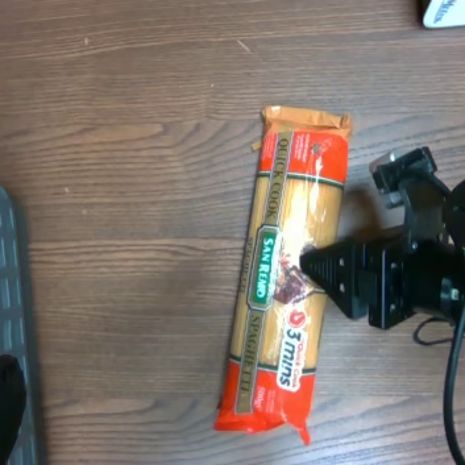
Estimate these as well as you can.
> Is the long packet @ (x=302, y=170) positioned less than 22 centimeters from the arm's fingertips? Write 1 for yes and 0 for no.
0
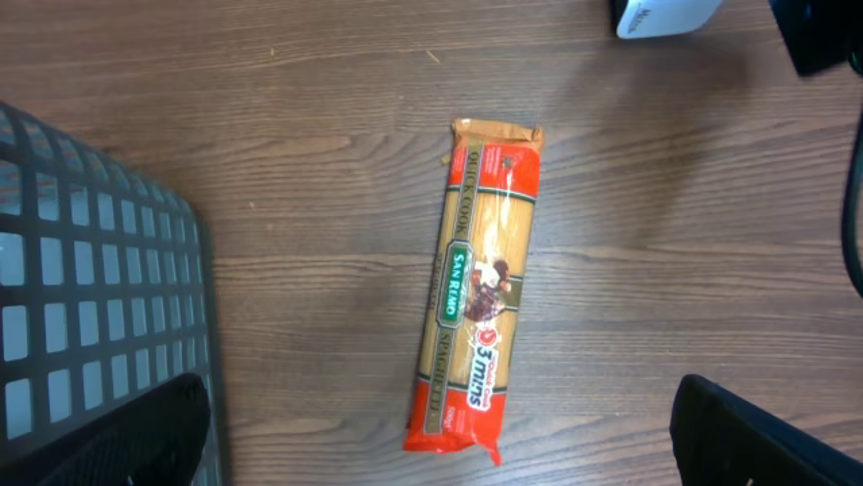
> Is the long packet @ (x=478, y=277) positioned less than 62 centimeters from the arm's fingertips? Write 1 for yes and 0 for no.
1
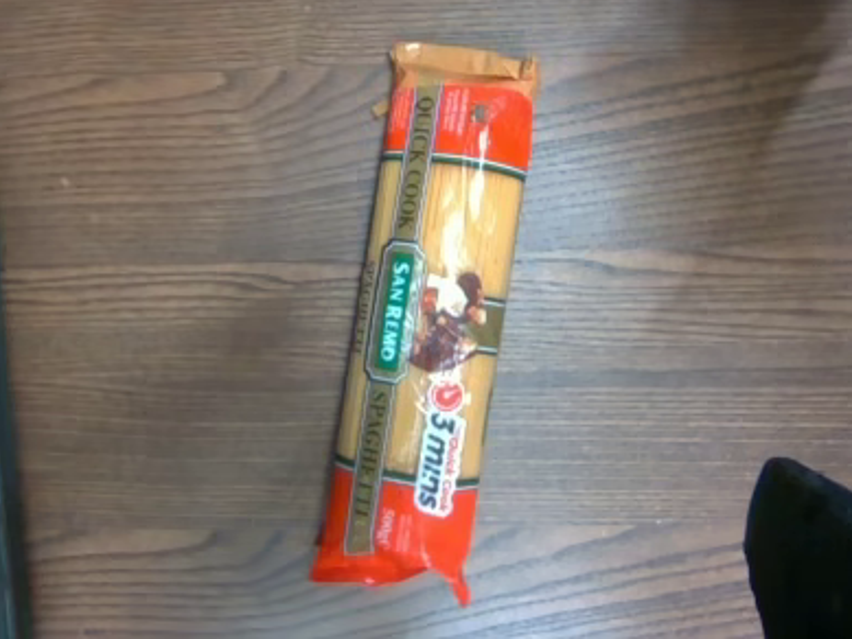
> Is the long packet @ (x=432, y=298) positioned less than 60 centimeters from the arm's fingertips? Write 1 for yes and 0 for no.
1
